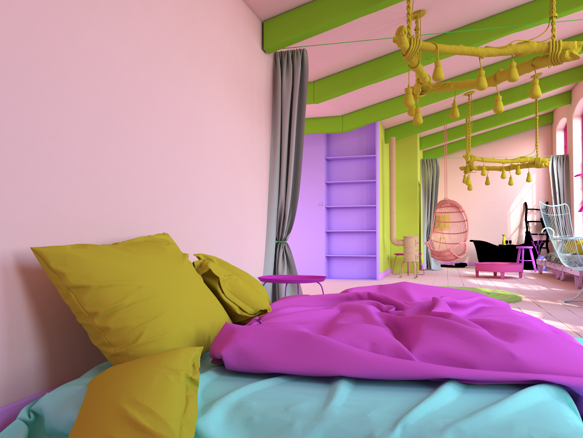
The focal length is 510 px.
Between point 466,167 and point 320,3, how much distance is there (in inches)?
268

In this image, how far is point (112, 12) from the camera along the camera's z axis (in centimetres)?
278

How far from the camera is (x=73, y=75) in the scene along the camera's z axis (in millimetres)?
2482

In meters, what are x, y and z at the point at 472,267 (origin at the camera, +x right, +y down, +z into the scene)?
(4.79, 1.29, 13.43)

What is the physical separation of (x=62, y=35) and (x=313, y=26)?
2972mm

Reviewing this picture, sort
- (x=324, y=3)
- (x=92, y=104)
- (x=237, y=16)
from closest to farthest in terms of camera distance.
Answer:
1. (x=92, y=104)
2. (x=237, y=16)
3. (x=324, y=3)

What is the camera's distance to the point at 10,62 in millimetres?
2123

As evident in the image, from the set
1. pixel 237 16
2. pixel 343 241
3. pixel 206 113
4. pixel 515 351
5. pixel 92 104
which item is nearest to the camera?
pixel 515 351

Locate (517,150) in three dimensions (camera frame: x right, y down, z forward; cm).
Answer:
(615, -186, 1387)

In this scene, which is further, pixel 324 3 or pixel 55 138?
pixel 324 3

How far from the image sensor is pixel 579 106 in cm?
1115

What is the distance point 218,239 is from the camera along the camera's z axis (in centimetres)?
404

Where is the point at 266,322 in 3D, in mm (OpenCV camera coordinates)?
(-121, 506, 2487)

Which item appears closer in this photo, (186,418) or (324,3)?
(186,418)

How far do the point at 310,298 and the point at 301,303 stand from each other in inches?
2.7

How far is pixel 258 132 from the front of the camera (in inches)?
195

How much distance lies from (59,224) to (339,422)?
5.14 ft

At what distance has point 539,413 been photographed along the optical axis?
1.66 m

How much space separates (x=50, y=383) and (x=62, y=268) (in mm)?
618

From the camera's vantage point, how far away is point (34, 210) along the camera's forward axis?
2235mm

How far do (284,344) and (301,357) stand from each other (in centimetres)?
9

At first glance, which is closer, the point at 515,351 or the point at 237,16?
the point at 515,351

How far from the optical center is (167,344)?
208 centimetres
